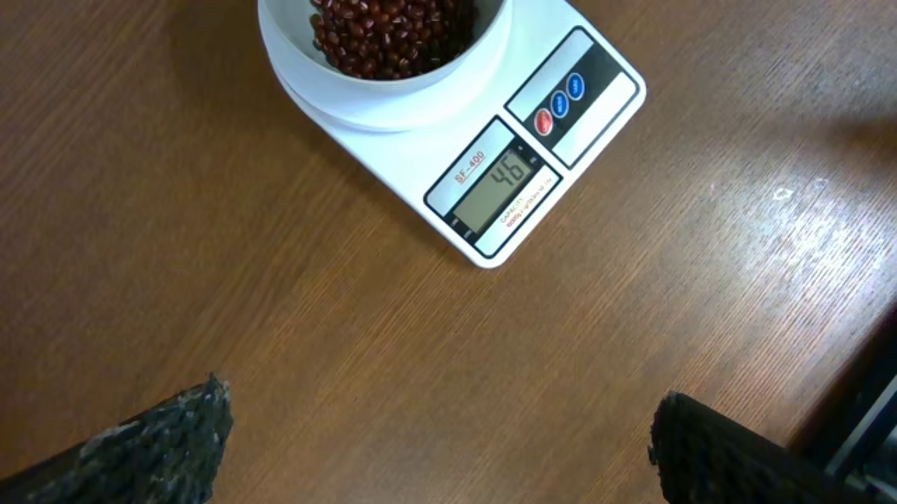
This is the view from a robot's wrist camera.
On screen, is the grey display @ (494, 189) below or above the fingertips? above
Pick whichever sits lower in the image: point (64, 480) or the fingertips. point (64, 480)
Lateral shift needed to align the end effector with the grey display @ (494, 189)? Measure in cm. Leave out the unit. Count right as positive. +3
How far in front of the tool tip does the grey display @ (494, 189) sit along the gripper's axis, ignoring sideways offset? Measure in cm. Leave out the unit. 19
